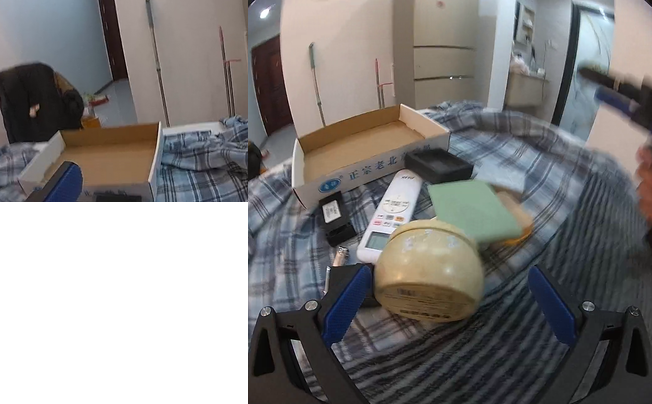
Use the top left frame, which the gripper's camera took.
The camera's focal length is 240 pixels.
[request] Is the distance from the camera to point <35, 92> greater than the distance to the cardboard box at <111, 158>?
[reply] Yes
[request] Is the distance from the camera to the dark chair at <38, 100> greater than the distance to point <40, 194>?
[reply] Yes
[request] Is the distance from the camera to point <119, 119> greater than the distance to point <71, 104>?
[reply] Yes
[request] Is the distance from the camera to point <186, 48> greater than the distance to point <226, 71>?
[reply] Yes
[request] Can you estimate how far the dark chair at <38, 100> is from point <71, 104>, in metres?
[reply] 0.24
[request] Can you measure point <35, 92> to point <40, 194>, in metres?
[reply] 1.62
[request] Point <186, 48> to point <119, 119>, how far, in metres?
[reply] 1.35
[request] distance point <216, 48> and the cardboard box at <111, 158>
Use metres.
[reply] 1.41
